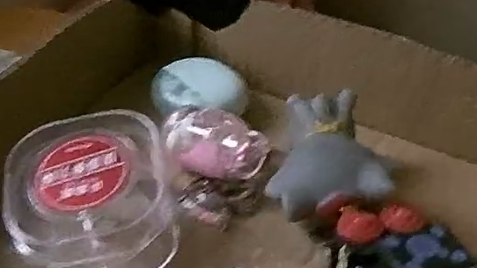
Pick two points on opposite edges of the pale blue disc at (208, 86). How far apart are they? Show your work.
Physical span ≈ 5.5 cm
Edge pixels: (150, 88), (247, 85)
Span in the image = √((247 − 150)² + (88 − 85)²) = 97 px
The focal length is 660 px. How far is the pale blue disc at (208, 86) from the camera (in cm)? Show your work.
Distance from the camera = focal length × physical span ÷ span in the image = 660 × 5.5 ÷ 97 = 37.4 cm
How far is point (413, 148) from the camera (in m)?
0.369
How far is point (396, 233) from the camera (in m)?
0.273
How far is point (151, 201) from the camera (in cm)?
26.6
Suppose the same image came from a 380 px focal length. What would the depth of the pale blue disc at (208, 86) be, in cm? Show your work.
Distance from the camera = focal length × physical span ÷ span in the image = 380 × 5.5 ÷ 97 = 21.5 cm
